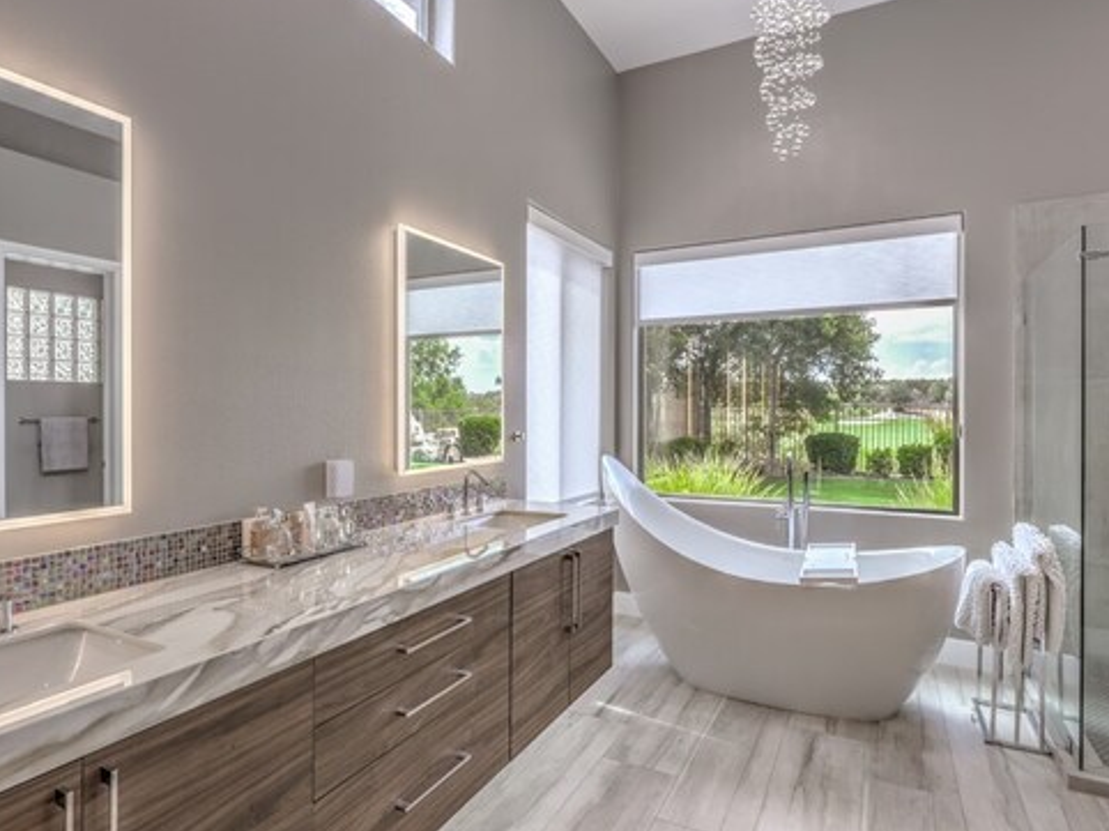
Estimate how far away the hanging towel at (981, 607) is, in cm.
280.7
